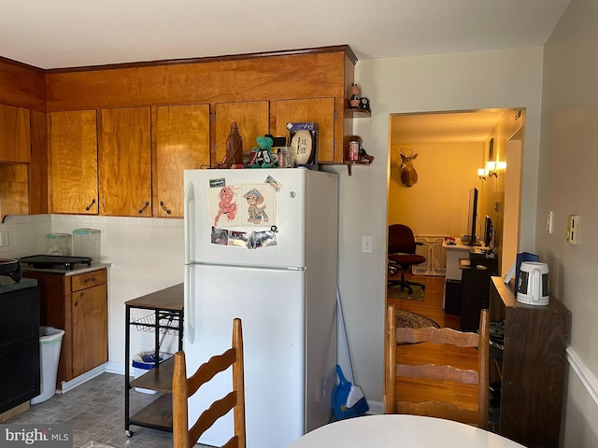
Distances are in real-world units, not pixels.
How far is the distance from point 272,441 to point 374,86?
7.29 ft

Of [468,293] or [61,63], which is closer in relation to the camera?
[61,63]

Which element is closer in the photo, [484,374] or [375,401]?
[484,374]

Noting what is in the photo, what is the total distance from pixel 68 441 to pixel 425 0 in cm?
304

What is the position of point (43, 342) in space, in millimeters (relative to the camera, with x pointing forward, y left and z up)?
(3072, 1722, -797)

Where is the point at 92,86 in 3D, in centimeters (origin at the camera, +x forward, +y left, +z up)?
(325, 148, 98)

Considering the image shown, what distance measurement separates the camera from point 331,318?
9.58 ft

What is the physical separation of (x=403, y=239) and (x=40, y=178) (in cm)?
526

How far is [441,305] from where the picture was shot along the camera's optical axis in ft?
20.0

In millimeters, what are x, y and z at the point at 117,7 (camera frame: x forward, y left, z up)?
(2133, 850, 1016)

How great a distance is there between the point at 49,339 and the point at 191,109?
6.01ft

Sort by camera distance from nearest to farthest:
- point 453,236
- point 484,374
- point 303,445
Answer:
point 303,445
point 484,374
point 453,236

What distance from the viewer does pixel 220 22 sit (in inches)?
91.4

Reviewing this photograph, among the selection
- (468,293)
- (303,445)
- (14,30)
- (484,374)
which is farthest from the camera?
(468,293)

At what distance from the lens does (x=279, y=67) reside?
2.81 m

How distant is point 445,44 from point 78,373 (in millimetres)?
3364

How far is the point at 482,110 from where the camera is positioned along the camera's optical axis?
2.78m

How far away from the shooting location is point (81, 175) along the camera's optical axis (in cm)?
337

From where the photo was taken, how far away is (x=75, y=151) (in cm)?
337

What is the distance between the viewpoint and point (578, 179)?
1.82 m

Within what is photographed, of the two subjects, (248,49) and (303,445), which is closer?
(303,445)

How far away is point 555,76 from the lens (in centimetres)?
233

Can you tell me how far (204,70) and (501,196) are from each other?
11.8 feet
